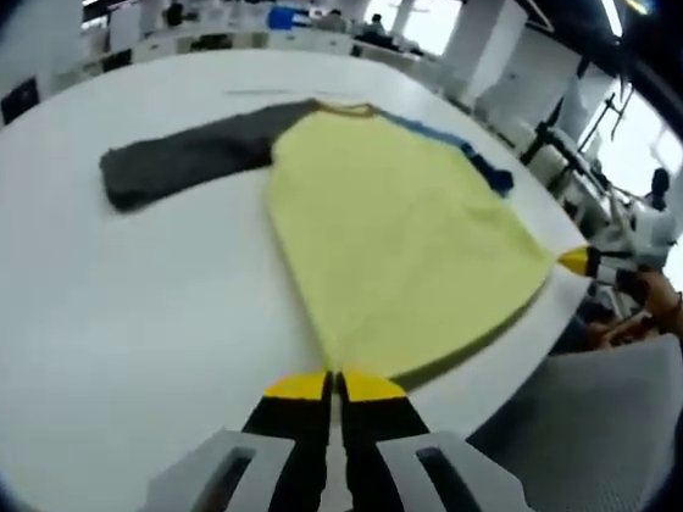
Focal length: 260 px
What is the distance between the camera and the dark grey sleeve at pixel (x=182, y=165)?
Approx. 0.229 m.

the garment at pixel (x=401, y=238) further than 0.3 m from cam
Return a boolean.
False

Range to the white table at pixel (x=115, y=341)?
Approx. 0.118 m.

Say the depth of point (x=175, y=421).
Approx. 0.104 m.

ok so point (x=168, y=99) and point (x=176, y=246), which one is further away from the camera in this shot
Point (x=168, y=99).

